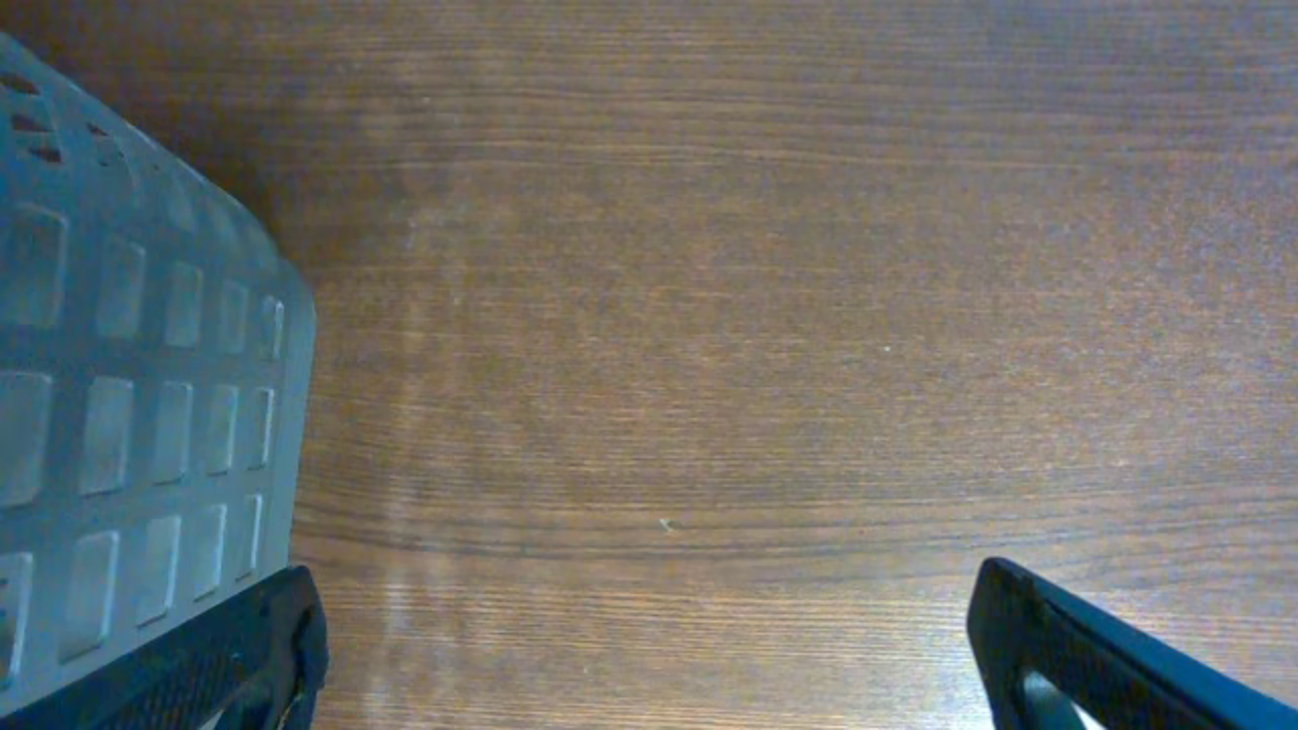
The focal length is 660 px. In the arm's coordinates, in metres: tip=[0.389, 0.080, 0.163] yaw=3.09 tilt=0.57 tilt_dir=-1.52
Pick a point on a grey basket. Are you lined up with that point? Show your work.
Grey basket: pixel (159, 315)
Where the gripper would land: (675, 496)
Error right in the picture ≈ -0.132 m
Error up in the picture ≈ 0.053 m
Picture right, in the arm's axes = (cos(yaw), sin(yaw)) = (cos(3.09), sin(3.09)) = (-0.999, 0.052)
Picture up, in the arm's axes = (-sin(yaw), cos(yaw)) = (-0.052, -0.999)
Move = error right × picture right + error up × picture up = -0.132 × (-0.999, 0.052) + 0.053 × (-0.052, -0.999) = (0.129, -0.060) m
Target = tip + move = (0.389, 0.080) + (0.129, -0.060) = (0.518, 0.020) m
Length of the move = √(0.129² + (-0.060)²) = 0.142 m
Lined up (within 0.02 m)? 0.142 ≥ 0.02, so no
